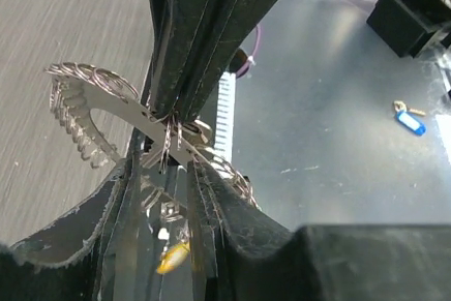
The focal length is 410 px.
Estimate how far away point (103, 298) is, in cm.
6.9
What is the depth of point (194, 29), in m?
0.121
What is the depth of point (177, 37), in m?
0.123
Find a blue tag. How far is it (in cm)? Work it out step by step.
Pixel: (404, 118)
Edges: (397, 112), (424, 132)
Apparent span = √((424 − 397)² + (132 − 112)²) = 34 px
Physical span ≈ 5.0 cm
Depth = focal length × physical span ÷ apparent span = 410 × 5.0 ÷ 34 = 60.3 cm
